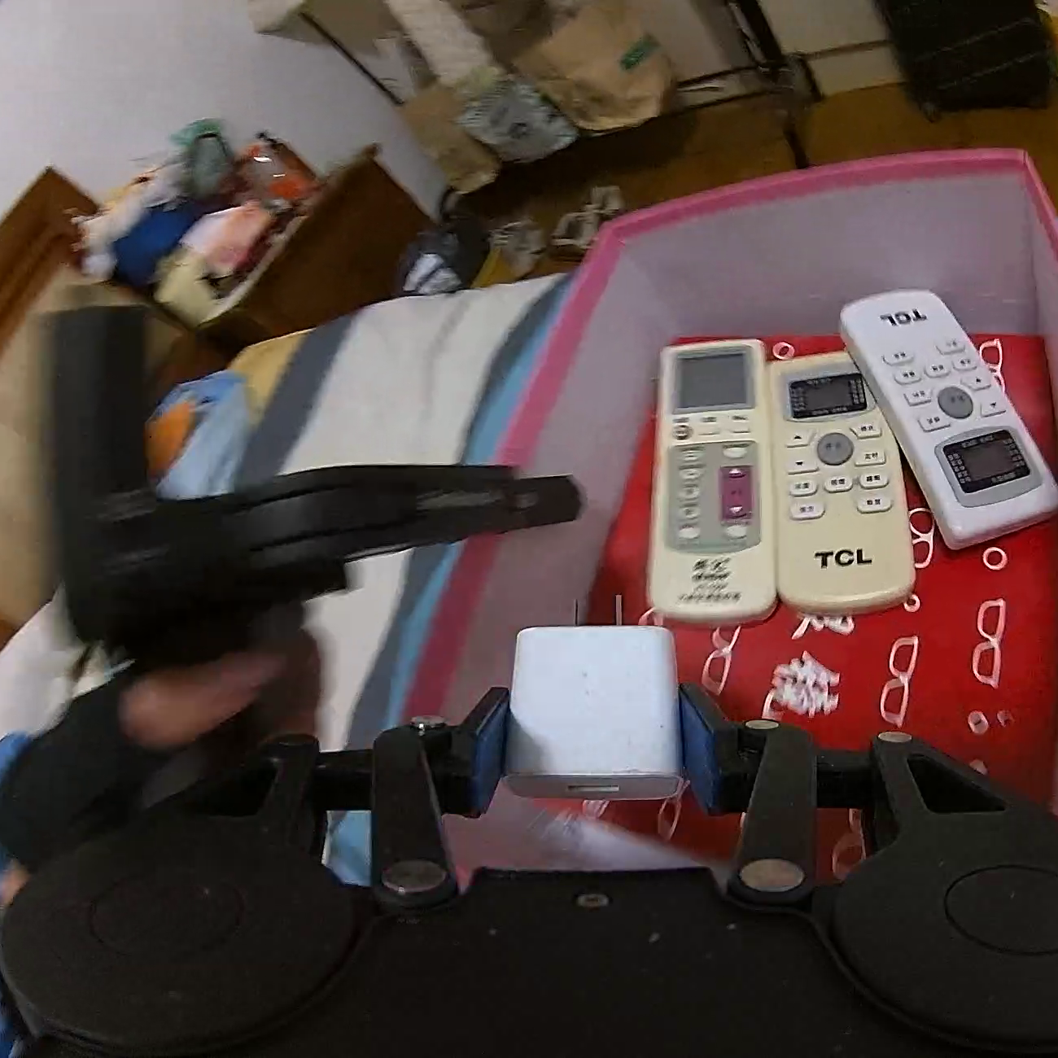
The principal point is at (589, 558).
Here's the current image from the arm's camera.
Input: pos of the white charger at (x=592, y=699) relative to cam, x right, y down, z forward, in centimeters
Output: (0.1, 2.8, 12.4)
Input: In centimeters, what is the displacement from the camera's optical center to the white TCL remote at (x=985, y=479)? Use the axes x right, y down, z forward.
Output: (15.6, -3.4, 19.9)
